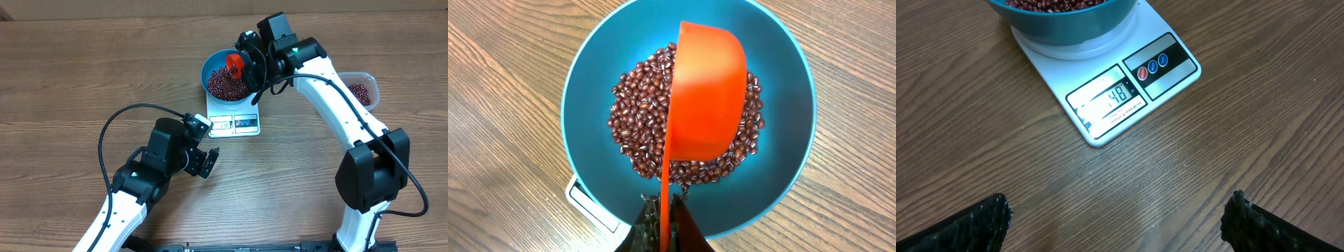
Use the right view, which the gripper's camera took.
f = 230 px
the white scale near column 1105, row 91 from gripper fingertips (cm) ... 16
